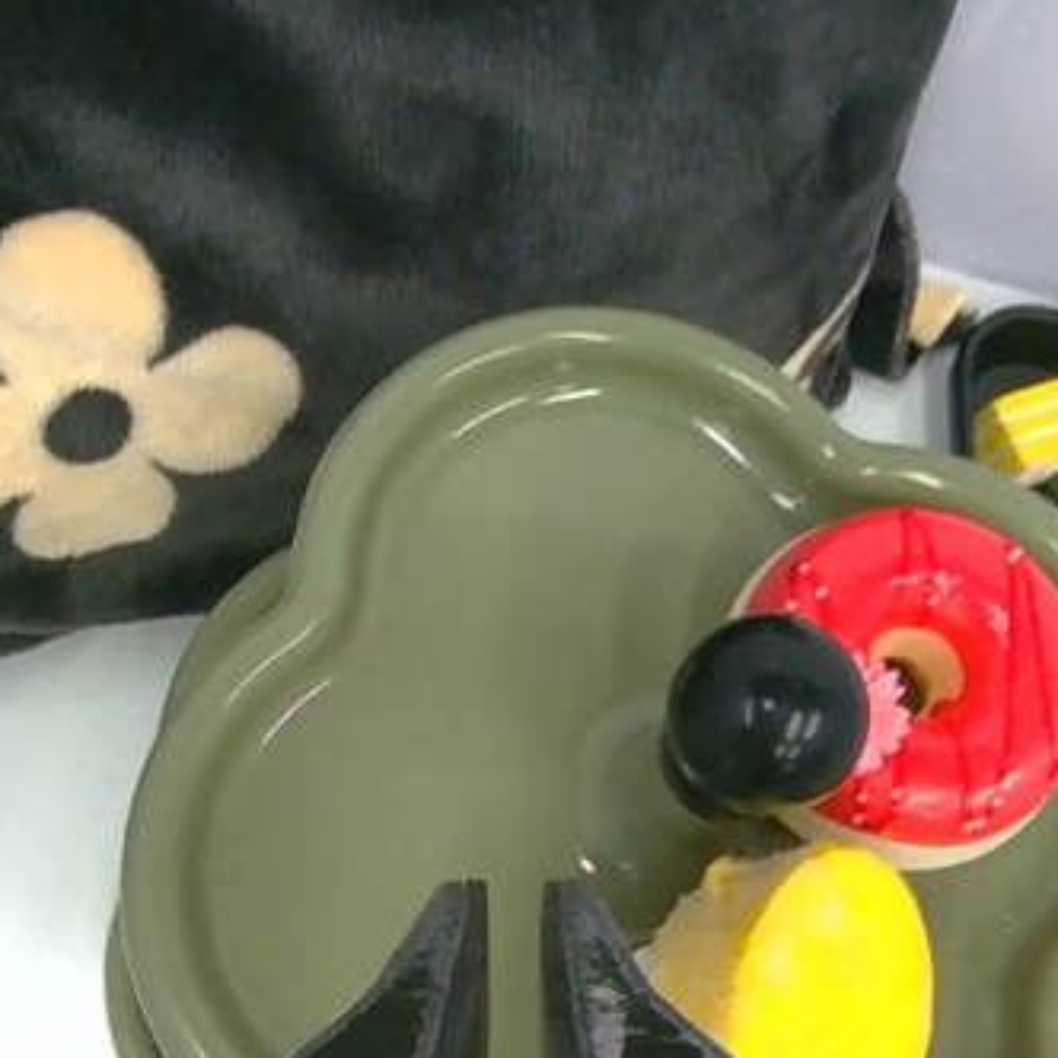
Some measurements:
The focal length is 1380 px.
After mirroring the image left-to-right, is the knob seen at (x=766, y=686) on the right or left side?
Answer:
left
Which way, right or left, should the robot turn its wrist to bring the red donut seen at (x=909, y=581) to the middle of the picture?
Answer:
right
